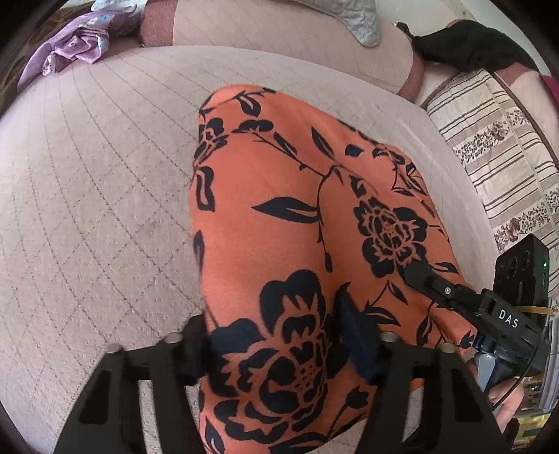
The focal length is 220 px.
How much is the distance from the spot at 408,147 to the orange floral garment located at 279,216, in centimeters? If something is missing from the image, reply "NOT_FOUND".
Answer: 34.0 centimetres
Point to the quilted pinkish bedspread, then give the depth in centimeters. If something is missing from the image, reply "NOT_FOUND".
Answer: 97,195, 12.8 centimetres
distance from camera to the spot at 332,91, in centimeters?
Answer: 29.4 centimetres
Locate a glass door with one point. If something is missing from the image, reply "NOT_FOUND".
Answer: NOT_FOUND
